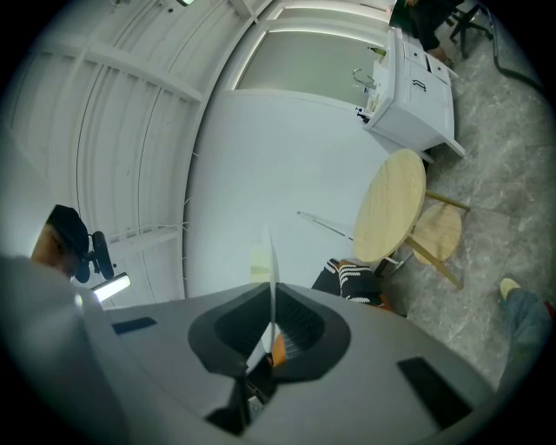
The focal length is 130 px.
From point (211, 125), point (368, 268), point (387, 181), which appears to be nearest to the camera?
point (387, 181)

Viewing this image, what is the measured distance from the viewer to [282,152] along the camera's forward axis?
49.08 inches

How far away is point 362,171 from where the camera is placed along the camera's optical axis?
106.2 centimetres

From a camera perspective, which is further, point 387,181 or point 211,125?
point 211,125

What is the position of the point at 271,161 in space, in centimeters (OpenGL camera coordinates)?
(-6.1, 61.7, -129.7)

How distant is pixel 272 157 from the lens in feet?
4.22

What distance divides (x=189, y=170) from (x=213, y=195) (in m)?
0.60

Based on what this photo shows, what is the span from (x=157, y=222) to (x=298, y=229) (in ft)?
6.46

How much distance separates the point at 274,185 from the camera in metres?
1.34

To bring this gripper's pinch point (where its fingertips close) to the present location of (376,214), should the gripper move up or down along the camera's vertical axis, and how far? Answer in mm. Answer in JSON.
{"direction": "up", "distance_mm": 84}

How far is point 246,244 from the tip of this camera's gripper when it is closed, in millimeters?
1534

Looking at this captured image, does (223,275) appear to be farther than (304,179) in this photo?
Yes

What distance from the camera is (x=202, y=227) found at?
5.711 feet

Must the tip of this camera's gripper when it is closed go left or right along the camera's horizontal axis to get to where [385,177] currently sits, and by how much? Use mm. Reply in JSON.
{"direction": "right", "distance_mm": 585}

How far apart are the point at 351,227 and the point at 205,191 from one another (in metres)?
1.80

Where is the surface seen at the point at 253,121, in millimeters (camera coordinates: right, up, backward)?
(-272, 1122, -1265)

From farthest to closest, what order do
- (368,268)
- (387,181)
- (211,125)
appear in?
(211,125)
(368,268)
(387,181)

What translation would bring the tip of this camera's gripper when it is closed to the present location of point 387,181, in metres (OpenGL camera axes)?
(0.567, 0.253, -0.434)

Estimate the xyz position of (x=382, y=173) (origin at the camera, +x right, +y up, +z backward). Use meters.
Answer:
(0.609, 0.272, -0.615)

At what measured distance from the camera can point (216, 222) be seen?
164.7 cm

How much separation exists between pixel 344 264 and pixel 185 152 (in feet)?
7.44

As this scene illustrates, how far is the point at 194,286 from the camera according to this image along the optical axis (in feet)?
6.97

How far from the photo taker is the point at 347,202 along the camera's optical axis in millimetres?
1157

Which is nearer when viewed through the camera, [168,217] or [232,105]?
[232,105]

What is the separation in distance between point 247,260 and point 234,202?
74.9cm

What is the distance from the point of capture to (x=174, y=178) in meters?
1.50

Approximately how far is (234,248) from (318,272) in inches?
41.87
